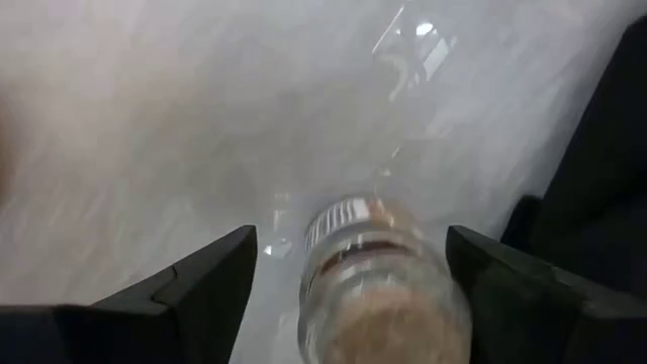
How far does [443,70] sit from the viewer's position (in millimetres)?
107

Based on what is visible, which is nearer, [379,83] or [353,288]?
[353,288]

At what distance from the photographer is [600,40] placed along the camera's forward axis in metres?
0.105

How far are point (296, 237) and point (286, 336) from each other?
0.044 metres

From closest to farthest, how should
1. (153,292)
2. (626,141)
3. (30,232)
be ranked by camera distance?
(153,292)
(626,141)
(30,232)

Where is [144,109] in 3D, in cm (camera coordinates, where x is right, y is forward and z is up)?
(-6.1, 10.9, 2.6)

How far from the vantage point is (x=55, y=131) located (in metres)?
0.111

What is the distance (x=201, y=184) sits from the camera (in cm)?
11.6

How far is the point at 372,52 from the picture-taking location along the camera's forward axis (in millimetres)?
106

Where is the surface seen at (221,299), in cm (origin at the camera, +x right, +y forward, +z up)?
(-2.5, 7.8, -2.7)

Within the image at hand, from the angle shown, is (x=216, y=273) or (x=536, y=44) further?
(x=536, y=44)

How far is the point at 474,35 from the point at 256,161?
82 millimetres

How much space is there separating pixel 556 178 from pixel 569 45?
1.74 inches

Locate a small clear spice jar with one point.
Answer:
[379,273]

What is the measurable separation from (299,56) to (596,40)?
0.096 metres

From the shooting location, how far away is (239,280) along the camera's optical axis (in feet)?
0.295

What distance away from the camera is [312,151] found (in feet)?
0.372

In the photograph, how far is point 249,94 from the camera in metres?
0.109
